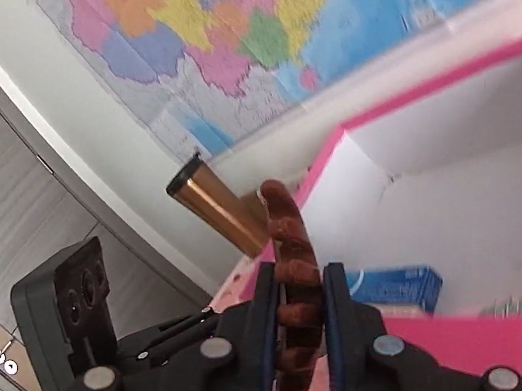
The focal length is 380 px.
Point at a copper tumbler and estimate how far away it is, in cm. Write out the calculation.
Location: (196, 185)
Endpoints: (208, 224), (235, 195)
Span in pixels = √((235 − 208)² + (224 − 195)²) = 40 px
Actual span ≈ 6.6 cm
Depth = focal length × actual span ÷ span in pixels = 380 × 6.6 ÷ 40 = 62.7 cm
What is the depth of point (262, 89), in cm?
53.5
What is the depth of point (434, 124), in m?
0.376
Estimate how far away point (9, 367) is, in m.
1.026
